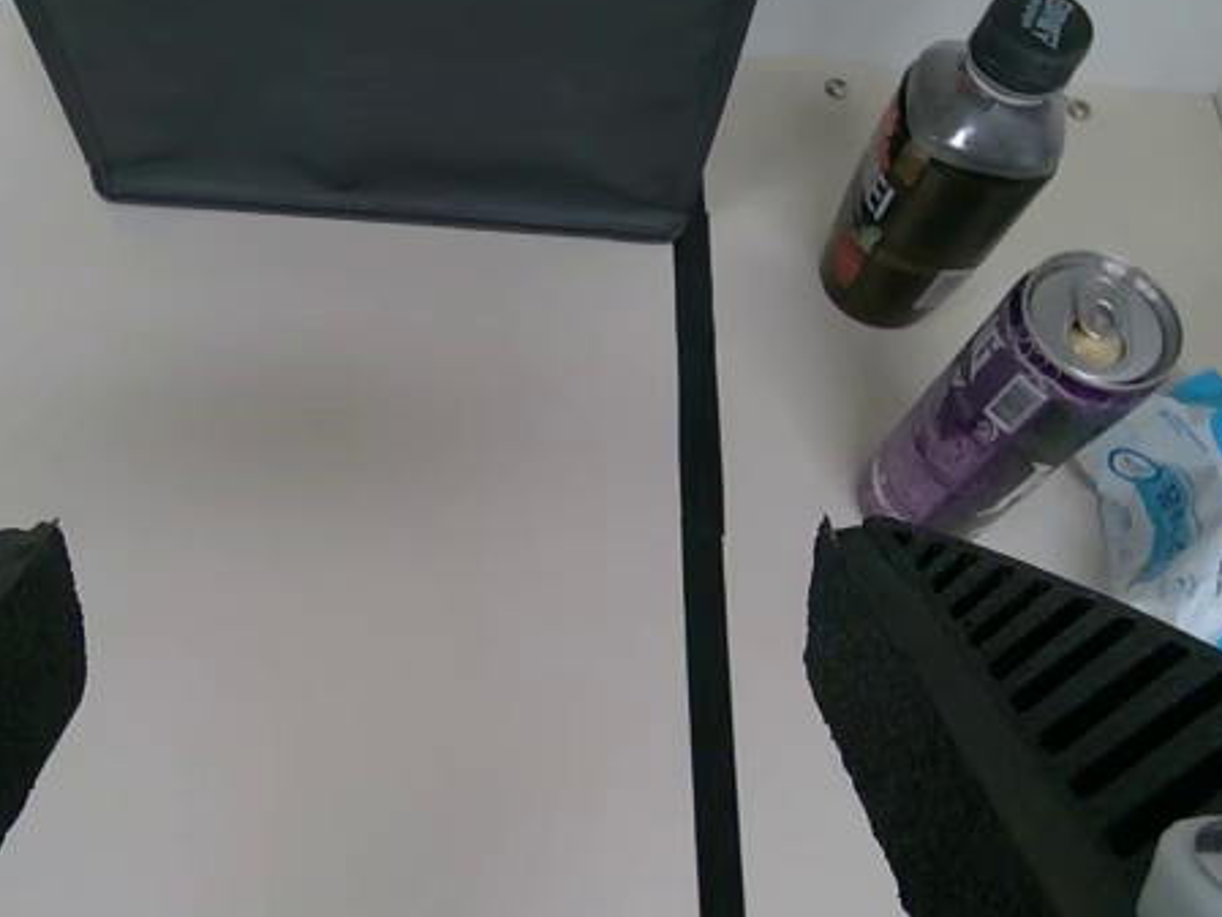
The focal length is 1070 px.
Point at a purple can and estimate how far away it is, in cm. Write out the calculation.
Location: (1084, 336)
Edge pixels: (959, 355), (1074, 452)
Size in pixels = √((1074 − 959)² + (452 − 355)²) = 150 px
Real size ≈ 5.2 cm
Depth = focal length × real size / size in pixels = 1070 × 5.2 / 150 = 37.1 cm
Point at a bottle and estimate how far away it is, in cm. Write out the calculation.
Location: (964, 151)
Edge pixels: (885, 117), (1035, 195)
Size in pixels = √((1035 − 885)² + (195 − 117)²) = 169 px
Real size ≈ 6.9 cm
Depth = focal length × real size / size in pixels = 1070 × 6.9 / 169 = 43.7 cm
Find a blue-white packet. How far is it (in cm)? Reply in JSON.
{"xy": [1212, 523], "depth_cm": 42.7}
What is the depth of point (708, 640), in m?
0.454
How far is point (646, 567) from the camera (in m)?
0.466
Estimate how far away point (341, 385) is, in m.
0.493
